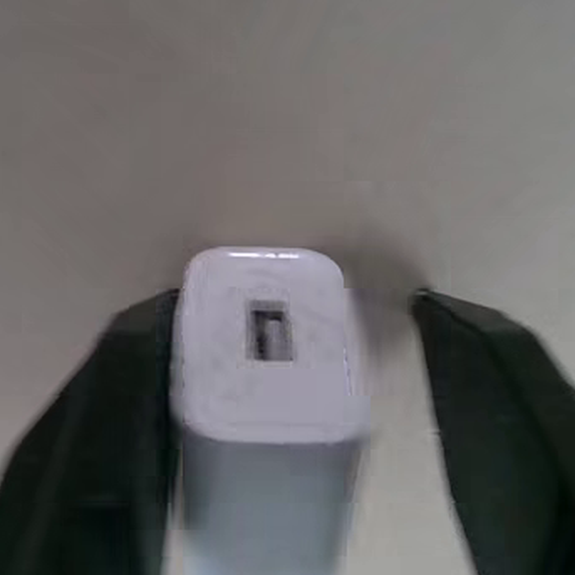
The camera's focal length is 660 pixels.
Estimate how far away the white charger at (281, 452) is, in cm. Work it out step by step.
True size ≈ 2.1 cm
Edges: (183, 452), (359, 452)
Size in pixels = 359 − 183 = 176 px
Distance from the camera = focal length × true size ÷ size in pixels = 660 × 2.1 ÷ 176 = 7.9 cm
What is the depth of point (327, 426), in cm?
7.8
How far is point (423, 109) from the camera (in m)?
0.085
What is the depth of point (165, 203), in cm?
9.2
